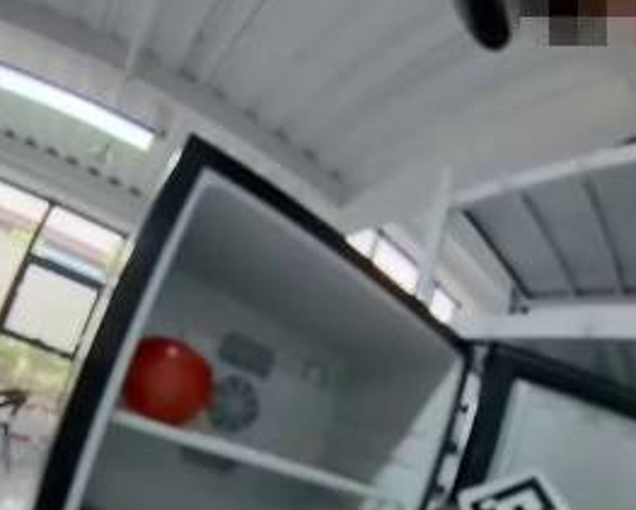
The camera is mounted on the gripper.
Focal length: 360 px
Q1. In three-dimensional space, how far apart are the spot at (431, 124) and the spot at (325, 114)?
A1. 621mm

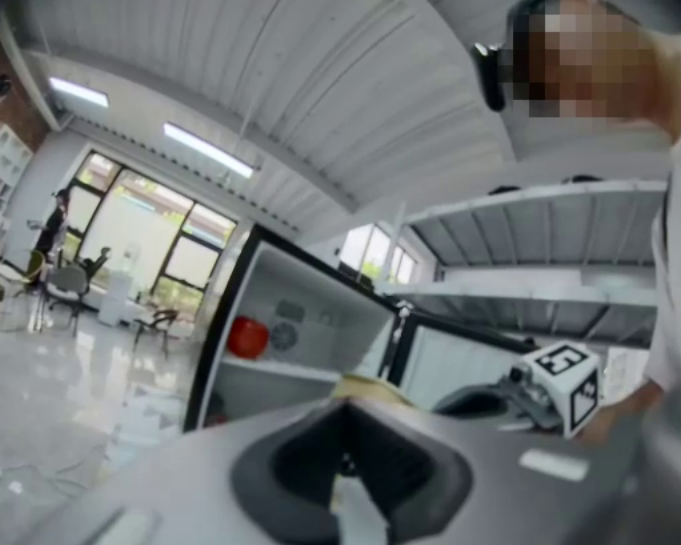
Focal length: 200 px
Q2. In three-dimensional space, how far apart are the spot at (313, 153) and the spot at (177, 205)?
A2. 2703mm

